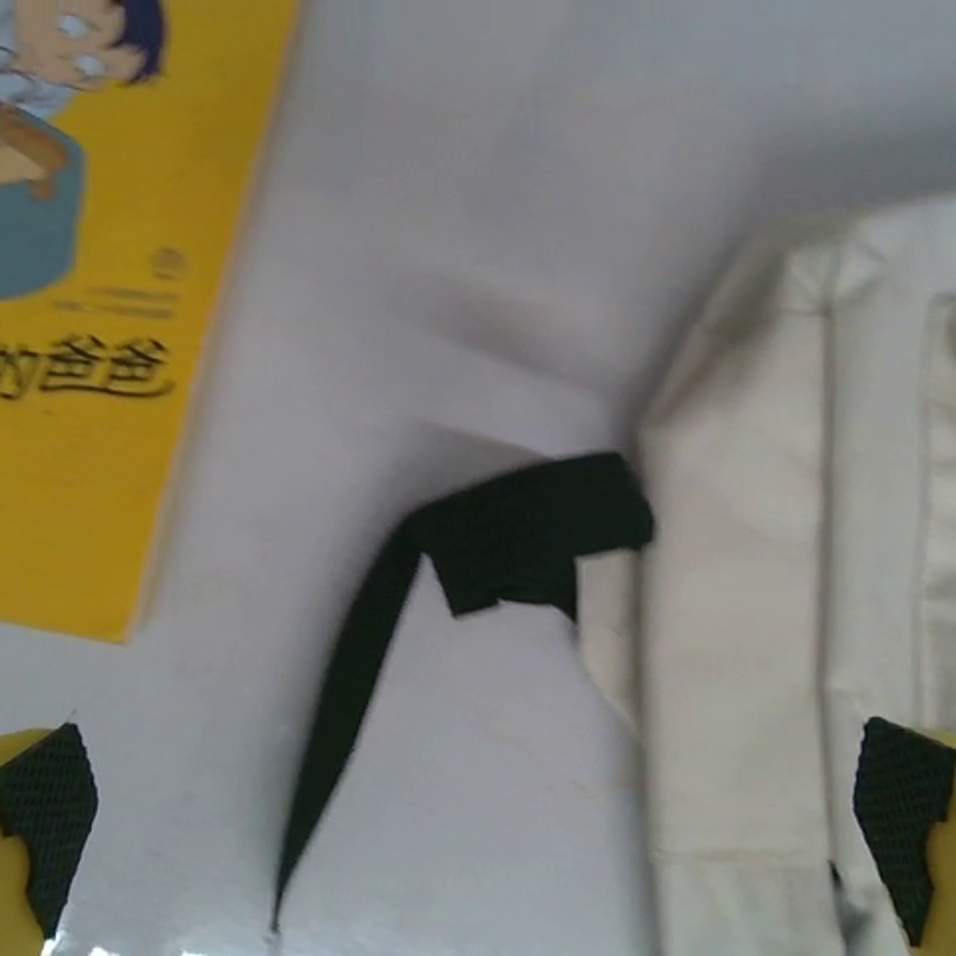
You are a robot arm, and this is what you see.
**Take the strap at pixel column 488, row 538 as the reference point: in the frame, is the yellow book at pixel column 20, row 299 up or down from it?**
up

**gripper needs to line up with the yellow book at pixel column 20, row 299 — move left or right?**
left

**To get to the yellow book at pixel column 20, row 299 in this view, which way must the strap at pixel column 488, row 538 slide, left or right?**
left

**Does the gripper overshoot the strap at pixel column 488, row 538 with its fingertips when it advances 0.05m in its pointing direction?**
No.

